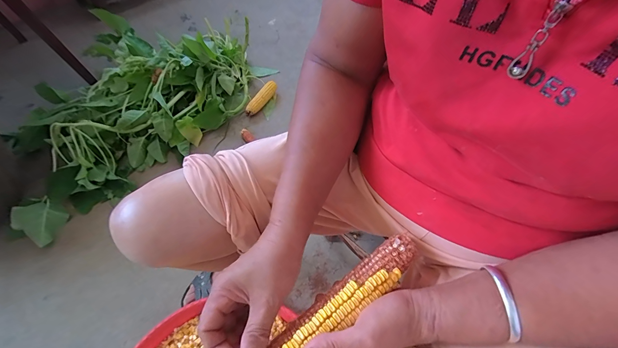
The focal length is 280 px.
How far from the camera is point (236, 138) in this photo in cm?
100.2

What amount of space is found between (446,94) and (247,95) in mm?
944

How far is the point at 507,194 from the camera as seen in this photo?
0.248 meters

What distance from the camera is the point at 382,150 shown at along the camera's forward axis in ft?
1.064

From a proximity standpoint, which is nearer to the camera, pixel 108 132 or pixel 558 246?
pixel 558 246

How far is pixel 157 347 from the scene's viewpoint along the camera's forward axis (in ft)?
1.992

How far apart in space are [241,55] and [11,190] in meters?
0.812

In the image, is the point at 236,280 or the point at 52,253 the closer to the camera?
the point at 236,280

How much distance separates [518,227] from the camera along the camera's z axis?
0.265m

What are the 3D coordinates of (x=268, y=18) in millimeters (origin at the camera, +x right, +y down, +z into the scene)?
(-219, -836, 1498)

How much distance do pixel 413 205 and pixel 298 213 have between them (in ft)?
0.418

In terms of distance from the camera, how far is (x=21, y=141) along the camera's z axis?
950 mm

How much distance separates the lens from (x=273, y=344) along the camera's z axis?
0.853 feet

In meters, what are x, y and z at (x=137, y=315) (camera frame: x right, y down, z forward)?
(-0.414, 0.340, 0.670)

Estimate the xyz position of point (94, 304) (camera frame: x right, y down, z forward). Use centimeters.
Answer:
(-52.4, 31.9, 67.8)

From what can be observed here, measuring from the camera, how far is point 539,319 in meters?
0.217

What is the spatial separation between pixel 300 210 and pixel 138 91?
890mm

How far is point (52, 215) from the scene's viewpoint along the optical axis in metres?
0.773

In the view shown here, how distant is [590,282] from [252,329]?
0.273 meters

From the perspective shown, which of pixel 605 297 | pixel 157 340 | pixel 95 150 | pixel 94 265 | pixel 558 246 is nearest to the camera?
pixel 605 297

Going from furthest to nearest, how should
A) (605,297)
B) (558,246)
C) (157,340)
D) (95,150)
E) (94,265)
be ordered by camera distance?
(95,150), (94,265), (157,340), (558,246), (605,297)

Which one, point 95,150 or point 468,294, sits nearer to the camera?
point 468,294

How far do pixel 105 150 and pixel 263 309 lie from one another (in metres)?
0.883
